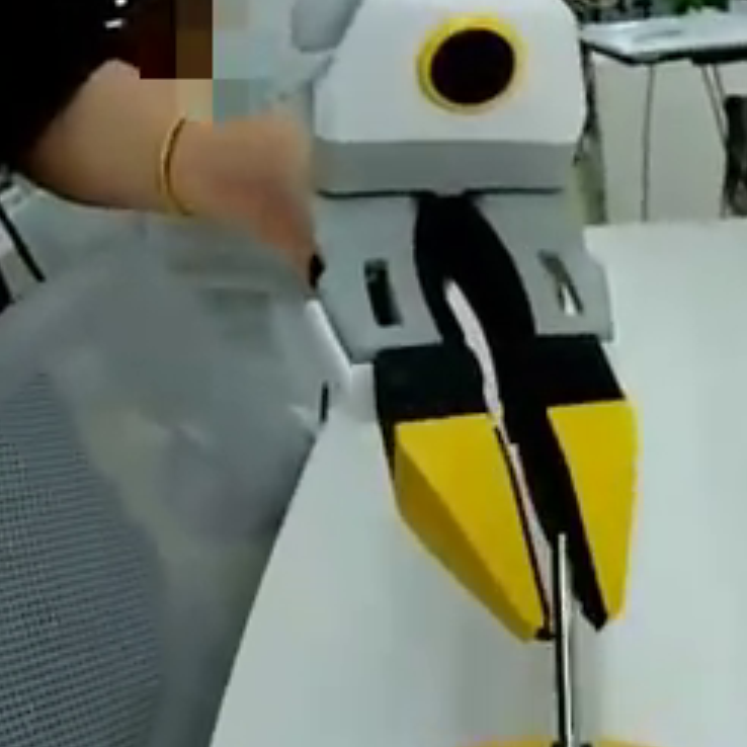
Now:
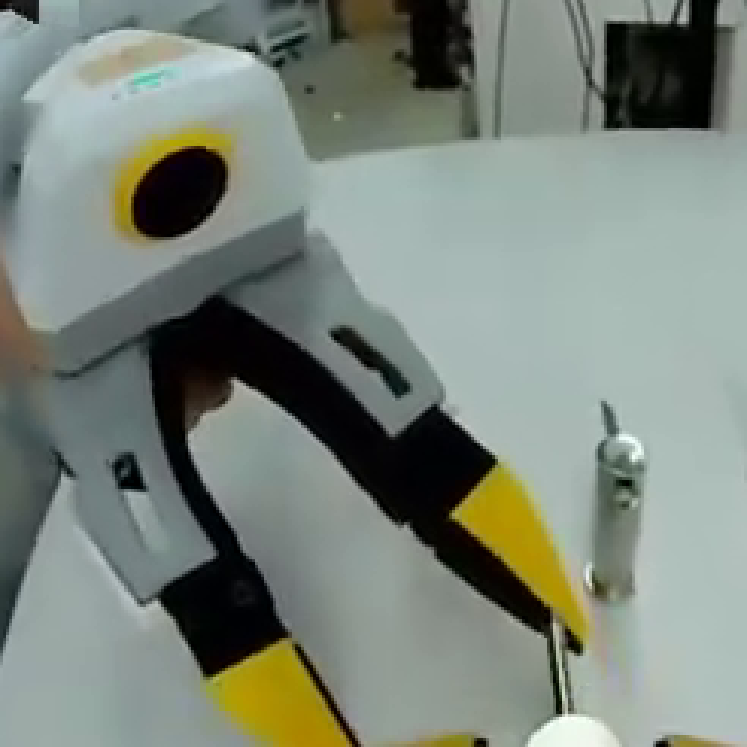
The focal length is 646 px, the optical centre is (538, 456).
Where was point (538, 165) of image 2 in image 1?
[716, 252]
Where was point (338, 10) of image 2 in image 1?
hidden
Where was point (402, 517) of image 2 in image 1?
moved
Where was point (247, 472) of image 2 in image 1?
hidden
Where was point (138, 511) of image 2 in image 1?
moved
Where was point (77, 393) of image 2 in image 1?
moved
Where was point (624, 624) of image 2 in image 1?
out of view
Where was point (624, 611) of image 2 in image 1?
out of view
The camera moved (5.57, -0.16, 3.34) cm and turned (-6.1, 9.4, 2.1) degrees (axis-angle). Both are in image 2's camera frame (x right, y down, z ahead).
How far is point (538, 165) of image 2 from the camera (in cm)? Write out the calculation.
In image 1: (716, 252)
Lens distortion: too large to triangulate
Depth ≈ 45.0 cm
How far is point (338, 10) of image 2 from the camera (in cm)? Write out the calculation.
In image 1: hidden, so can't triangulate
Depth ≈ 374.1 cm
